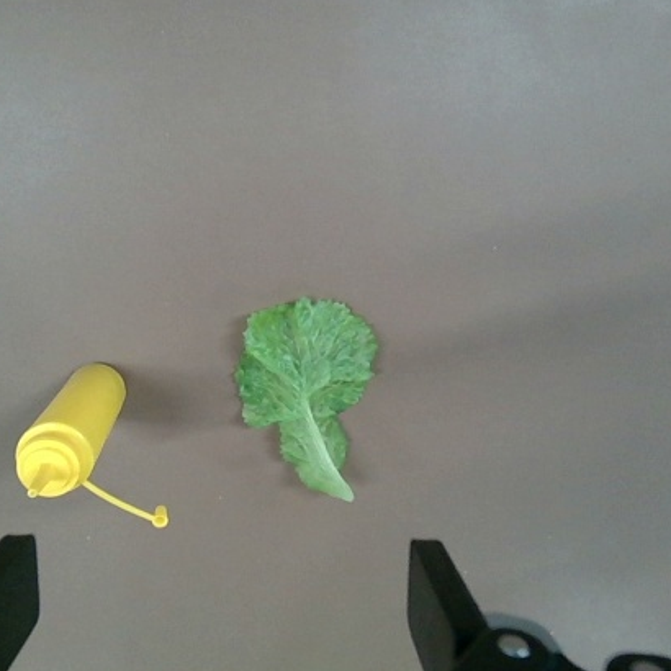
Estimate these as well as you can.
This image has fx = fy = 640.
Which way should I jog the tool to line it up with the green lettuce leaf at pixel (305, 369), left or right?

right

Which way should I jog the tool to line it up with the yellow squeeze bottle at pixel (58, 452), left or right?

left

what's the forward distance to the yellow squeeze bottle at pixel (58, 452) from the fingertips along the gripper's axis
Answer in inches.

8.3 inches

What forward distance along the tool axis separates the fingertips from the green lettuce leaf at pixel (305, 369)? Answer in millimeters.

349 millimeters

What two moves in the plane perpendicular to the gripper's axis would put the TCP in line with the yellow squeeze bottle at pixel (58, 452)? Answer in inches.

left: 4.5 inches / down: 1.6 inches

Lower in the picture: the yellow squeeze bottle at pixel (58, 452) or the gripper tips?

the gripper tips

